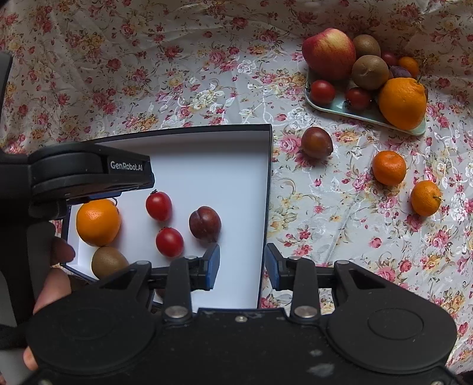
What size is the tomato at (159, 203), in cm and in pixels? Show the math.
Actual size: about 3.5 cm
Edge pixels: (155, 220), (162, 192)
Size in the image = sqrt((162 - 155)^2 + (220 - 192)^2) = 29 px
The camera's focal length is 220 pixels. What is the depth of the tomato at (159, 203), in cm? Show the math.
Depth = focal length * actual size / size in the image = 220 * 3.5 / 29 = 26.6 cm
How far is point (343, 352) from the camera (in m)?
0.04
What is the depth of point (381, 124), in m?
0.23
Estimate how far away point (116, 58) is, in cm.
28.2
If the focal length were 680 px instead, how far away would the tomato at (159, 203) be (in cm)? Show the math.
Depth = focal length * actual size / size in the image = 680 * 3.5 / 29 = 82.1 cm
